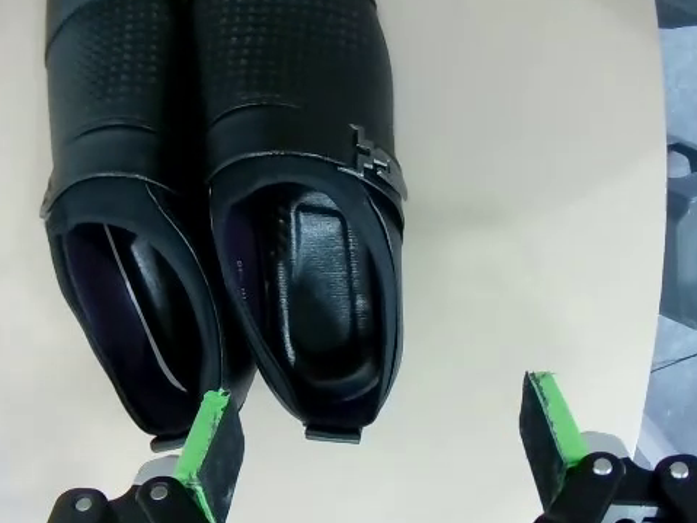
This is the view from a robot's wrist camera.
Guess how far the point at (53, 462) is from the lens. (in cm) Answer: 33.9 cm.
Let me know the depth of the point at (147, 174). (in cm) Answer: 18.6 cm.
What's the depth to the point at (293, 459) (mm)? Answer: 330 mm.
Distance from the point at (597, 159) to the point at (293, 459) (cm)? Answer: 26.4 cm.
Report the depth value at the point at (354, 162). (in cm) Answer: 19.0 cm.
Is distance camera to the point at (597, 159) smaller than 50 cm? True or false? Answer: True.
